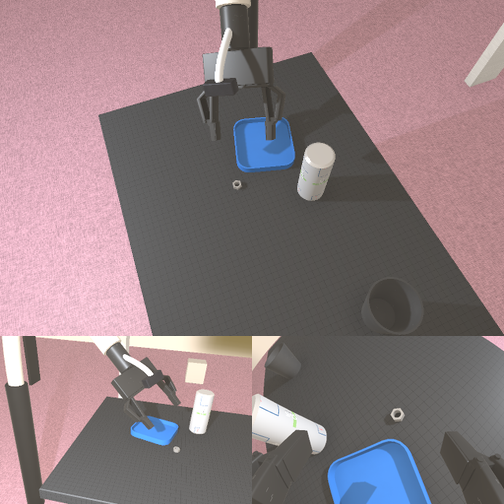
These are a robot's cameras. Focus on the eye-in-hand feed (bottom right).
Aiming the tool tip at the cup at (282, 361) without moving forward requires 244 mm to the left and 72 mm up.
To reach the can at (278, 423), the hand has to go left.
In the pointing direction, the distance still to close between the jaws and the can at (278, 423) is 38 mm.
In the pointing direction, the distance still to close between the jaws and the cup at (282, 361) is 232 mm.
